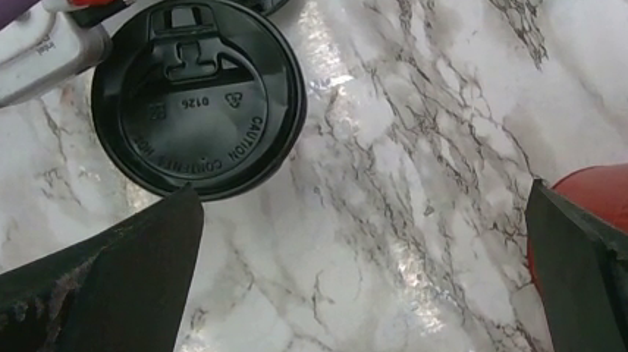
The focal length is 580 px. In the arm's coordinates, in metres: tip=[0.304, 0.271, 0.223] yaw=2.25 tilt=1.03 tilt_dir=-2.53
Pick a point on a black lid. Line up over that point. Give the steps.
Black lid: pixel (197, 91)
Where the gripper would land: (337, 211)
Gap right in the picture: about -0.061 m
Gap up in the picture: about 0.048 m
Picture right, in the arm's axes = (cos(yaw), sin(yaw)) = (cos(2.25), sin(2.25)) = (-0.628, 0.778)
Picture up, in the arm's axes = (-sin(yaw), cos(yaw)) = (-0.778, -0.628)
Move = gap right * picture right + gap up * picture up = -0.061 * (-0.628, 0.778) + 0.048 * (-0.778, -0.628) = (0.001, -0.078) m
New position = tip + move = (0.304, 0.271) + (0.001, -0.078) = (0.305, 0.193) m
Distance to move = sqrt(0.001^2 + (-0.078)^2) = 0.078 m
Lined up before moving (within 0.02 m)? 0.078 >= 0.02, so no
